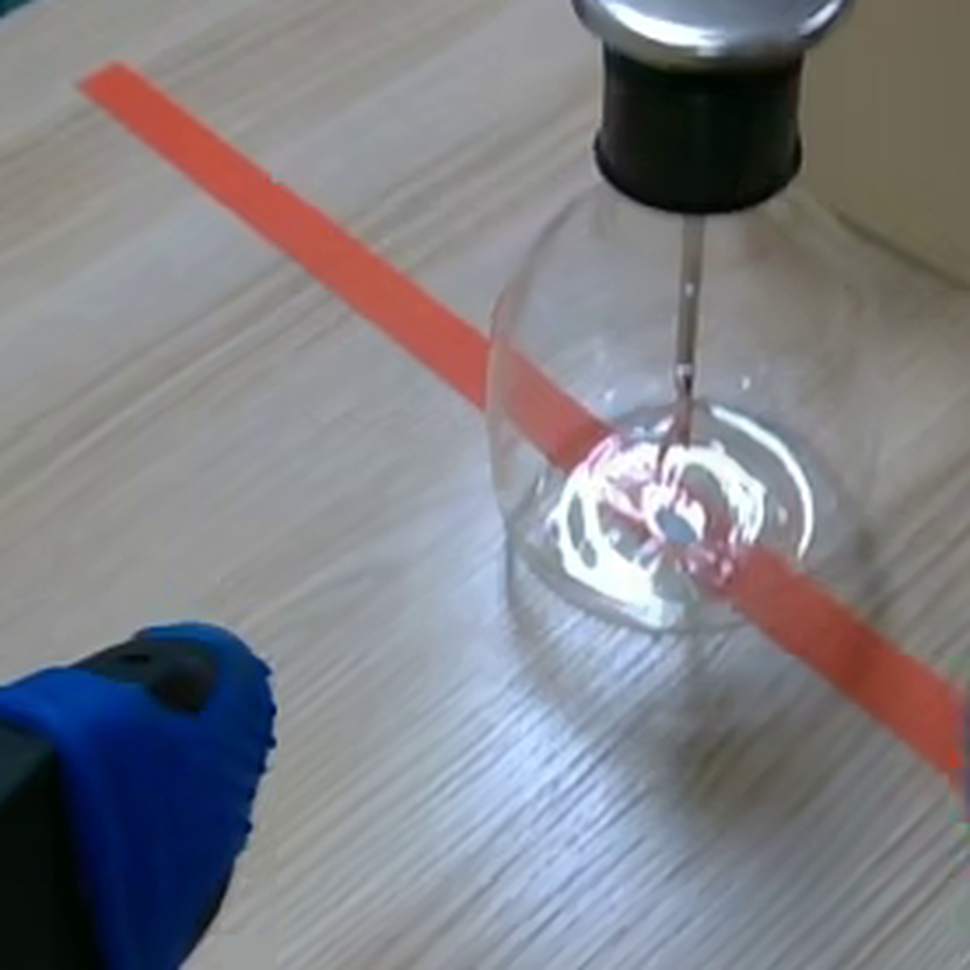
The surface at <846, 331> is 68 millimetres above the table.
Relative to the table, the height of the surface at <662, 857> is 0 millimetres.
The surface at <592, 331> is 82 millimetres above the table.
